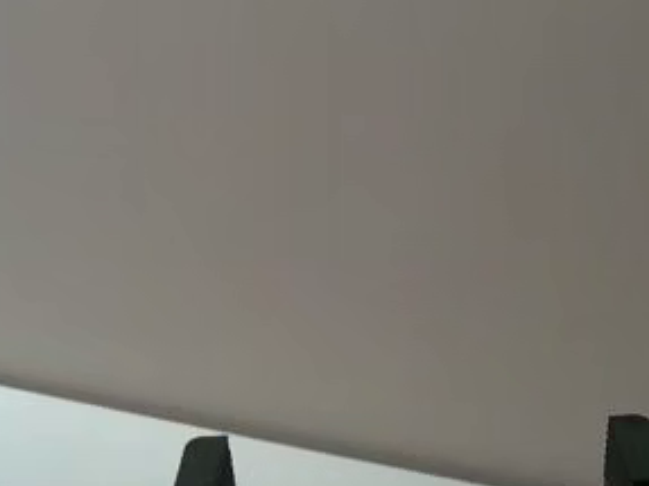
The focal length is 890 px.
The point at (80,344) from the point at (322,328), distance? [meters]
0.159 meters
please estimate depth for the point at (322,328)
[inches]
18.4 inches
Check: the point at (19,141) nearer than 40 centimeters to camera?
no
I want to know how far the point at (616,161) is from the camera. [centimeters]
37.2 centimeters
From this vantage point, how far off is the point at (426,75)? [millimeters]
390 millimeters
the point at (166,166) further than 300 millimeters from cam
yes
